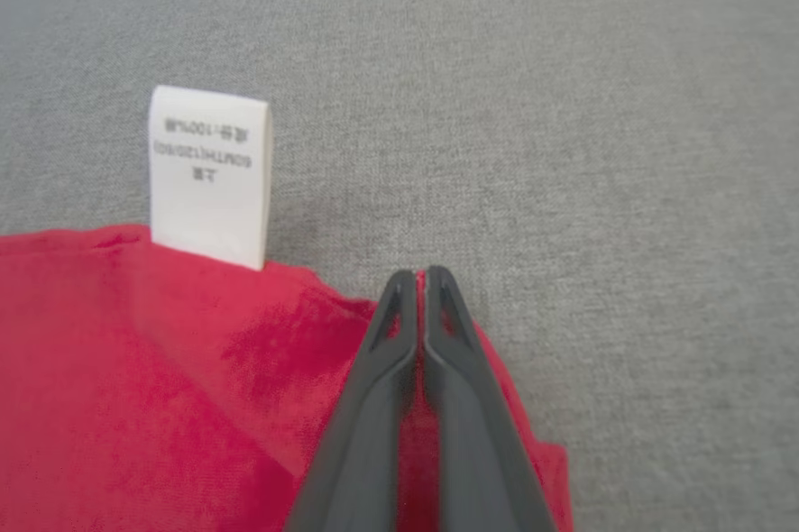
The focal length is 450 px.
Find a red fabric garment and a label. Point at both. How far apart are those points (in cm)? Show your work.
Red fabric garment: pixel (92, 377), depth ≈ 10.2 cm
Label: pixel (212, 138), depth ≈ 9.2 cm
Gap in the image plane ≈ 6.2 cm
Depth gap = 10.2 − 9.2 = 1.0 cm
Distance = √(gap in the image plane² + depth gap²) = √(6.2² + 1.0²) = 6.3 cm
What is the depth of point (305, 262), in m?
0.108
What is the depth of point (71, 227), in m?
0.127
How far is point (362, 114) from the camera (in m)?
0.132
